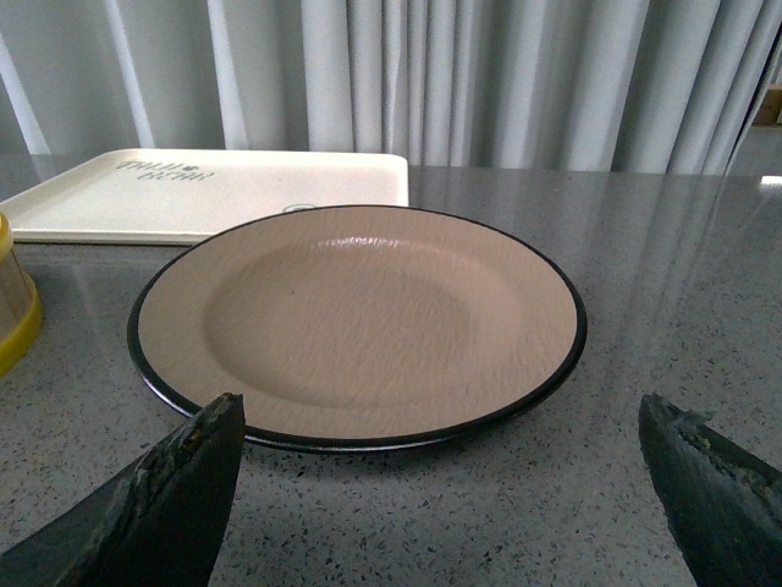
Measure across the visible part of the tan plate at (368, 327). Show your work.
Actual size ≈ 20.7 cm
Edges: (128, 328), (585, 328)
Apparent size = 585 − 128 = 457 px
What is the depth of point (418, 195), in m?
0.537
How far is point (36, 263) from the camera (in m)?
0.372
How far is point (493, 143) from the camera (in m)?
0.649
